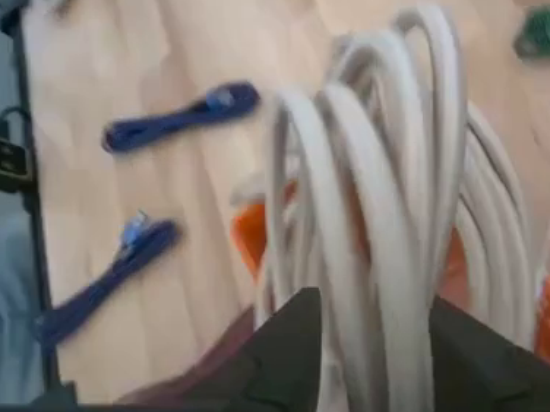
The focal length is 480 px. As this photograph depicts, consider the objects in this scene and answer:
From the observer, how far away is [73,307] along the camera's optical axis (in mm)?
419

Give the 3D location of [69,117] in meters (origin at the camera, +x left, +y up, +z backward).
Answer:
(0.211, 0.091, -0.516)

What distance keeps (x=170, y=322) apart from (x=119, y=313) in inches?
2.26

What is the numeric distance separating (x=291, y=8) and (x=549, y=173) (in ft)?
0.790

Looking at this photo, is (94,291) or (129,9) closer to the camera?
(94,291)

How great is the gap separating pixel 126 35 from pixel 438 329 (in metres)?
0.495

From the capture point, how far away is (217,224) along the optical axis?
0.370 meters

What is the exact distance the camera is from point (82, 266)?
17.35 inches

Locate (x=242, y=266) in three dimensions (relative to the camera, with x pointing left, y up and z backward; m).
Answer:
(0.023, -0.044, -0.347)

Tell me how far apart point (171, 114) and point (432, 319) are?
1.195ft

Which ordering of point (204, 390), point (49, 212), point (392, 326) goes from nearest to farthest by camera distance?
point (204, 390) → point (392, 326) → point (49, 212)

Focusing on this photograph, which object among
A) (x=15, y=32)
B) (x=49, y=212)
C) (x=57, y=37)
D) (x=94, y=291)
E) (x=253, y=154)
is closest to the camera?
(x=253, y=154)

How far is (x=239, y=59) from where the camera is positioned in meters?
0.405

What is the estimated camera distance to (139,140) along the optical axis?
1.421 feet

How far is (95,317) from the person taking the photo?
41.4 centimetres

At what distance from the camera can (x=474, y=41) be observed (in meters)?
0.296

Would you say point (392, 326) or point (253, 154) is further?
point (253, 154)

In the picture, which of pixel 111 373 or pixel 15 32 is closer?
pixel 111 373

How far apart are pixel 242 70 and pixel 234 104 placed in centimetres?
3.8

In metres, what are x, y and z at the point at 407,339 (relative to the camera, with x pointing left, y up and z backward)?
(-0.024, -0.024, -0.081)

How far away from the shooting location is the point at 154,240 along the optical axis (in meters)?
0.385

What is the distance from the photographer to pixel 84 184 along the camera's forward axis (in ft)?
1.547

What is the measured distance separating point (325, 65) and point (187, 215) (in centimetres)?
15.9
